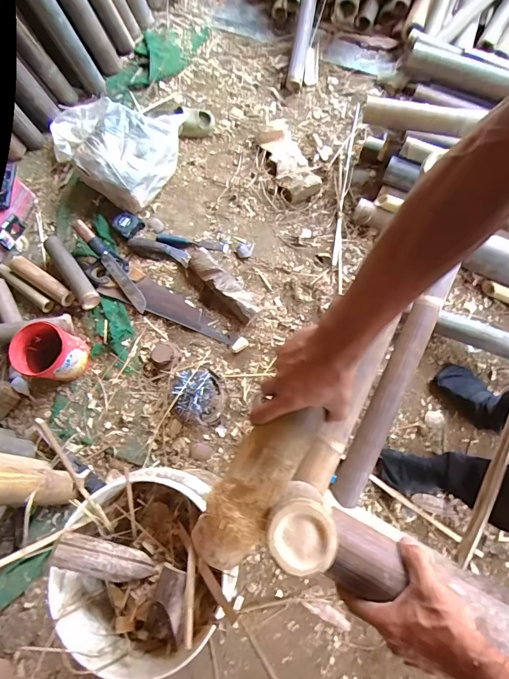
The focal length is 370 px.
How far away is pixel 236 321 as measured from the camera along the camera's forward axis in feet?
3.525

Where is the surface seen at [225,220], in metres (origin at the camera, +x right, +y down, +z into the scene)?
(-0.092, -0.377, 1.167)

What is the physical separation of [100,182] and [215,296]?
490 mm

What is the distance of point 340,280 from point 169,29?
1.136 m

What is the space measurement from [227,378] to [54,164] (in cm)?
94.8

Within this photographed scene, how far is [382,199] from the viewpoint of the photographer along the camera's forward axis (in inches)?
42.22

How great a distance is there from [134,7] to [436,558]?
1.820 metres

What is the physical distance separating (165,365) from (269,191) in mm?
638

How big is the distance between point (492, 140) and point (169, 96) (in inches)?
52.42

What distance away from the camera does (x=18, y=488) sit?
0.783m

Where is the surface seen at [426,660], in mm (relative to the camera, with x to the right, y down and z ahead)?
(165, 308, 351)

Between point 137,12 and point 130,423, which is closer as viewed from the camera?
point 130,423

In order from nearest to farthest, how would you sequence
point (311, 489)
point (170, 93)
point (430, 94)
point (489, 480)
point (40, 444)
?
point (311, 489), point (489, 480), point (40, 444), point (430, 94), point (170, 93)

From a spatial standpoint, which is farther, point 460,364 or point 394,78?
point 394,78

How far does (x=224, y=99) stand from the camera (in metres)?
1.268

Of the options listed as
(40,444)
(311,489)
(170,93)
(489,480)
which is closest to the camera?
(311,489)

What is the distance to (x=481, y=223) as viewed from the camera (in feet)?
0.918

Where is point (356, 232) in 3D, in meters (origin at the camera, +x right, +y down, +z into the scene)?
(0.316, -0.331, 1.134)

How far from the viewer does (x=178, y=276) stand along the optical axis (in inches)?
44.28

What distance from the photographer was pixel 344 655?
86.7cm

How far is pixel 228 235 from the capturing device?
1.153 m

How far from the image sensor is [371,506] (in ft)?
3.111
